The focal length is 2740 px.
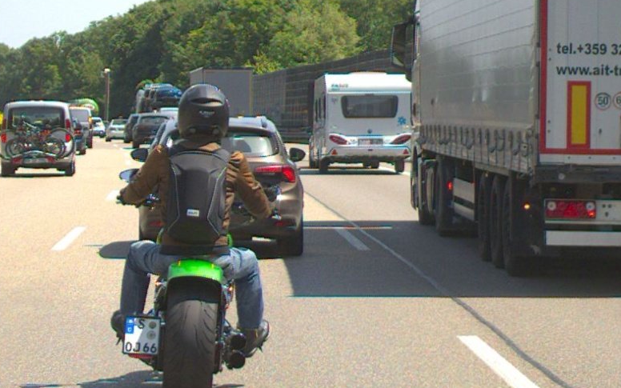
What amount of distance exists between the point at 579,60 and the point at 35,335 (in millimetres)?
5758

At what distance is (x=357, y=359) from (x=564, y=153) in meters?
5.74

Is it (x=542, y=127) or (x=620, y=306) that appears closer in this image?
(x=620, y=306)

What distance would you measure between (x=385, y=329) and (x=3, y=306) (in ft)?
11.0

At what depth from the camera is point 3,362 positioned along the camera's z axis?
660 inches

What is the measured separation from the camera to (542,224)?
82.0 feet

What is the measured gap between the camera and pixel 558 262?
995 inches

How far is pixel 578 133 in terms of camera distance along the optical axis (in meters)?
22.5

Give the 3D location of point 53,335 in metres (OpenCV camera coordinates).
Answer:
(-1.77, 0.97, 18.81)

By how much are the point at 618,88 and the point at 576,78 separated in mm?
413

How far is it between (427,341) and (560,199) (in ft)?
22.0

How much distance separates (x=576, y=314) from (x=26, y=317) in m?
4.51

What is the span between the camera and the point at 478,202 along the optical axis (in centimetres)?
3309

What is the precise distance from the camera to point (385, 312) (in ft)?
68.4

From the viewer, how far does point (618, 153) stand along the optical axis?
22631 millimetres

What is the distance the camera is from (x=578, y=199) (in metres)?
24.6

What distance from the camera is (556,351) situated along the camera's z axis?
706 inches

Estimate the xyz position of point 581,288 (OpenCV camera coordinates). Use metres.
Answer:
(2.41, 0.84, 24.40)

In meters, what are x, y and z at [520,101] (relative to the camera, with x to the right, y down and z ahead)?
(2.02, -0.89, 26.34)
